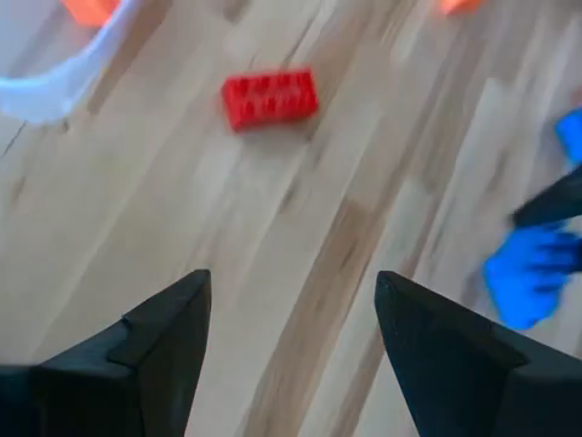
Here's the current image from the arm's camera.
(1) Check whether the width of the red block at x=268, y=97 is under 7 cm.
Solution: yes
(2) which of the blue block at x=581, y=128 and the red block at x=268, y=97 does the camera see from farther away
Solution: blue block
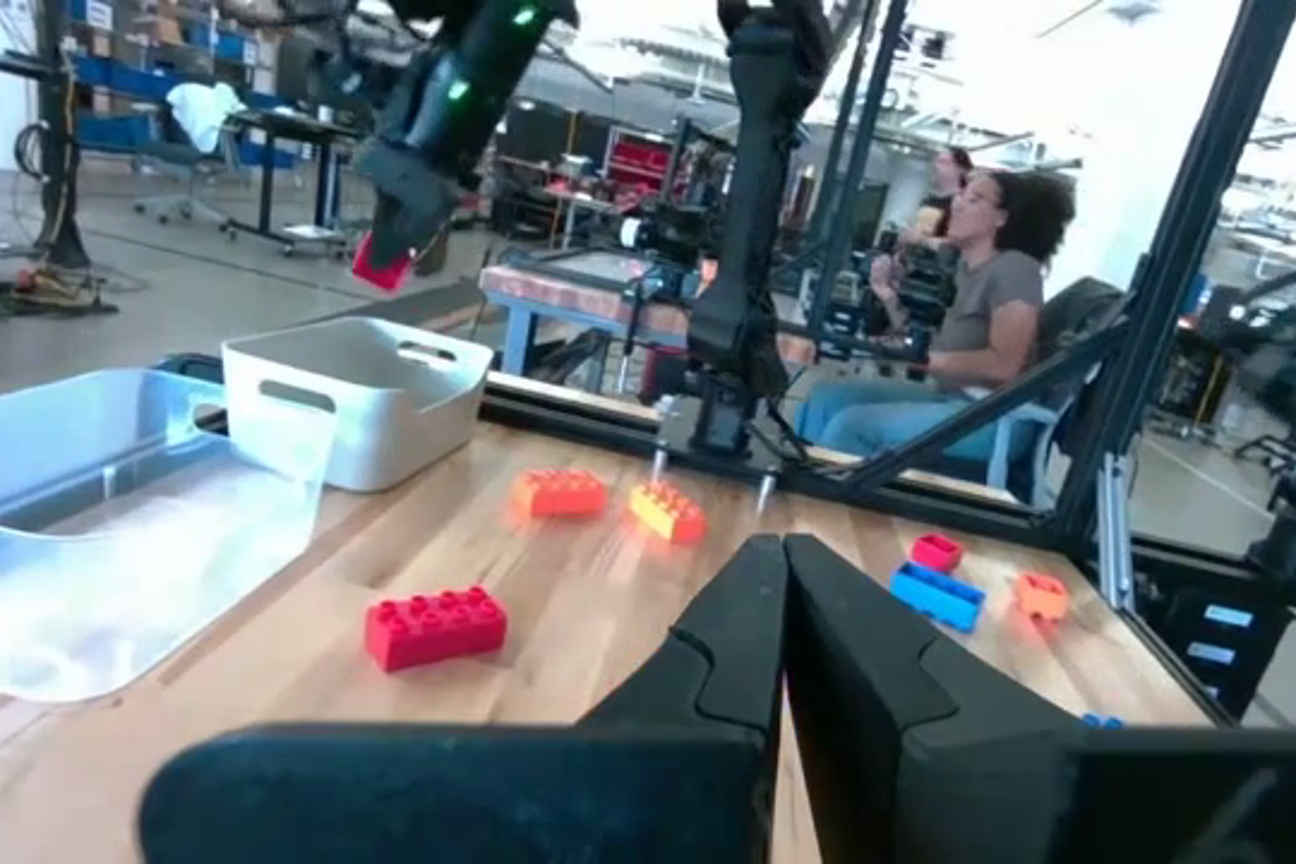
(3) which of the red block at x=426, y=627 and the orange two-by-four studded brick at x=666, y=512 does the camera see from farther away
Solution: orange two-by-four studded brick
